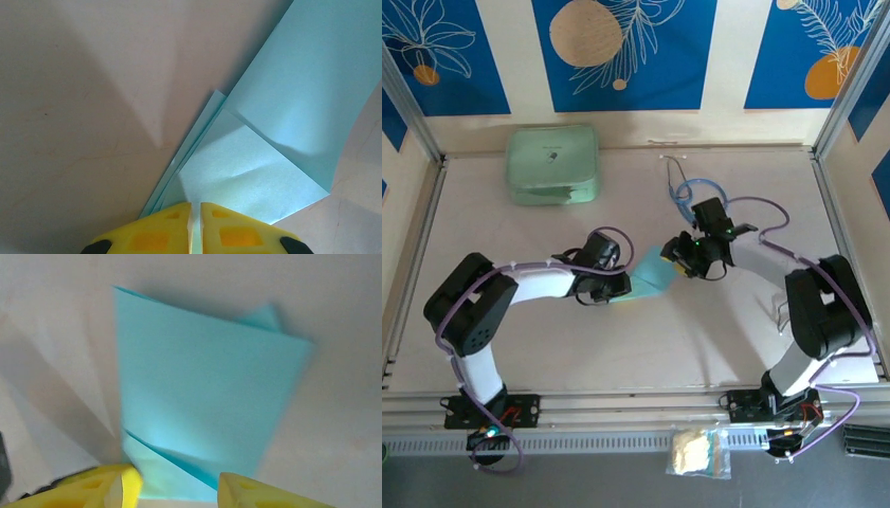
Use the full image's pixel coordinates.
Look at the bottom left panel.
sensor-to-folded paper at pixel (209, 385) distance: 5.5in
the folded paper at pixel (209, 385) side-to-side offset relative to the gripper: Right: 0.8in
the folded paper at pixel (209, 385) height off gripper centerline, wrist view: Up: 0.5in
